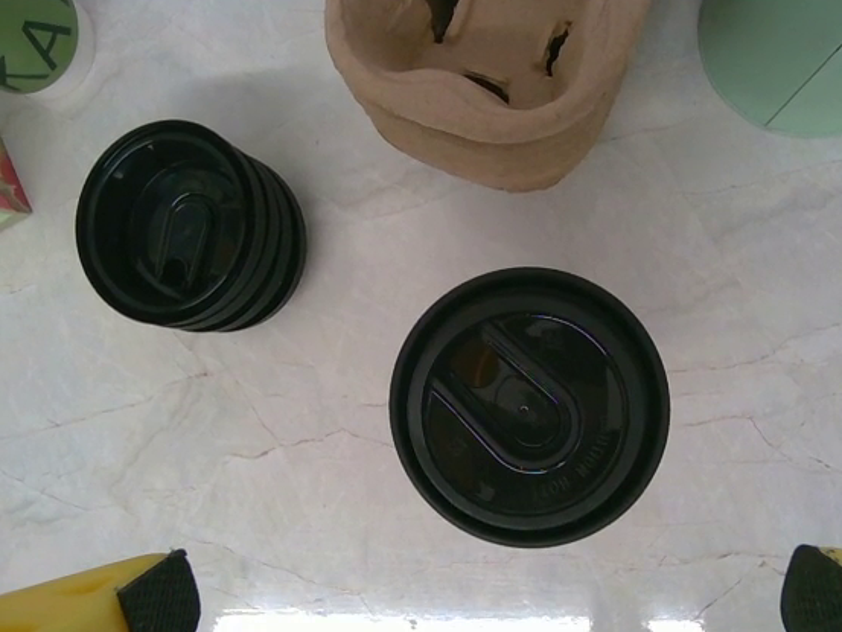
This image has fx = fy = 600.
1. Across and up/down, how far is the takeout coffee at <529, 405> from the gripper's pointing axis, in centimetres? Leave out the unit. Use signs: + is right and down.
1.3, 2.1
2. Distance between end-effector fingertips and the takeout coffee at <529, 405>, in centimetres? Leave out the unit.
9.1
